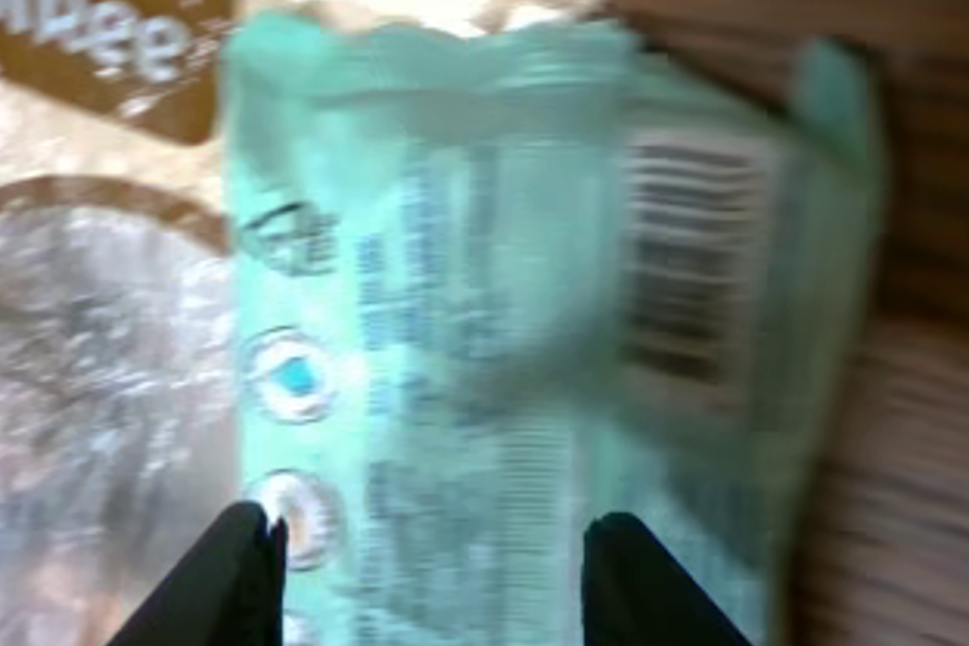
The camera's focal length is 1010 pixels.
Prompt: What is the longest dimension of the barcode at pixel <700, 175>, in cm? Round it. Just the number.
Response: 3

Prompt: I'd like the distance from the camera to the green packet. In cm, please. Round it. Just the number.
Response: 11

